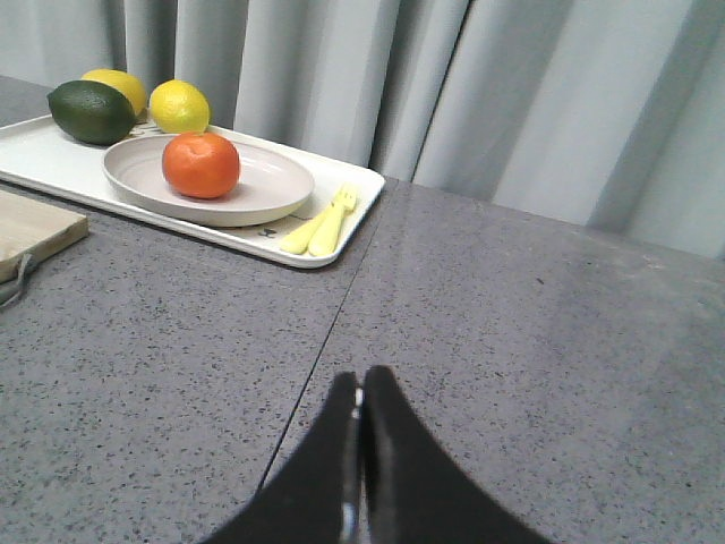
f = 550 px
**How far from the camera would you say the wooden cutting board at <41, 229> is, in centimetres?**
40.6 cm

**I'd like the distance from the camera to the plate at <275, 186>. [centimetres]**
58.8 cm

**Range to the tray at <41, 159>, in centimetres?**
55.2 cm

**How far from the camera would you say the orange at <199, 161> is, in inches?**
19.5 in

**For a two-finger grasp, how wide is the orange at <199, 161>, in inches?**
2.7 in

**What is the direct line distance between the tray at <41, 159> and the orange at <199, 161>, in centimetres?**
18.1 cm

